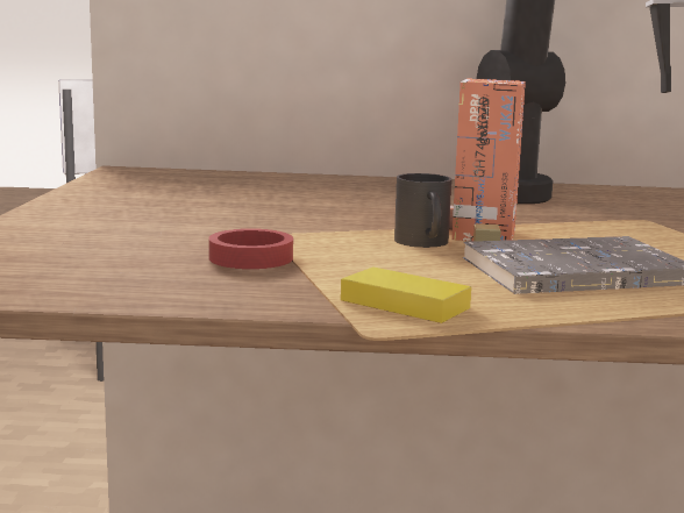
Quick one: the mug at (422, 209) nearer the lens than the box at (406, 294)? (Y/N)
N

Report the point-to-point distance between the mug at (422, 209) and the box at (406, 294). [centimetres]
approximately 27.6 cm

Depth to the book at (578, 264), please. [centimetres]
approximately 100.0 cm

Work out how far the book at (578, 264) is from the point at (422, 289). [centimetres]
approximately 21.7 cm

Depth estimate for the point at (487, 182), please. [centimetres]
approximately 115.6 cm

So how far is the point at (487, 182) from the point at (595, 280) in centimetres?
approximately 23.4 cm

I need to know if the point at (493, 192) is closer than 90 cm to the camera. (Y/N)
N

